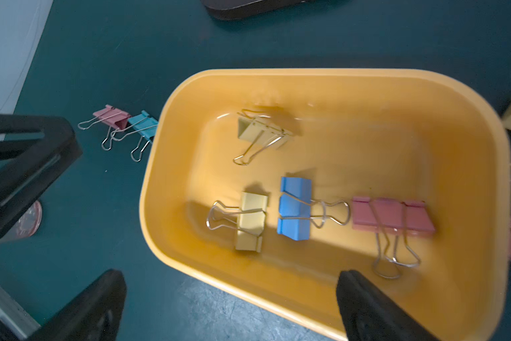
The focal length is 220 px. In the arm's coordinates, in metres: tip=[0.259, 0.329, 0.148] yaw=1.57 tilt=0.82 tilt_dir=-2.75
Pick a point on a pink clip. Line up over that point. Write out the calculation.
Pink clip: at (393, 210)
Spot straight below the gripper: (278, 252)
Error right in the picture ≈ 0.096 m
Error up in the picture ≈ 0.034 m
Picture right, in the arm's axes = (cos(yaw), sin(yaw)) = (cos(1.57), sin(1.57)) = (0.001, 1.000)
Picture up, in the arm's axes = (-sin(yaw), cos(yaw)) = (-1.000, 0.001)
Move = error right × picture right + error up × picture up = 0.096 × (0.001, 1.000) + 0.034 × (-1.000, 0.001) = (-0.034, 0.096) m
New position = tip + move = (0.259, 0.329) + (-0.034, 0.096) = (0.225, 0.425) m
Length of the move = √((-0.034)² + 0.096²) = 0.102 m
Lined up to begin with (within 0.02 m)? 0.102 ≥ 0.02, so no
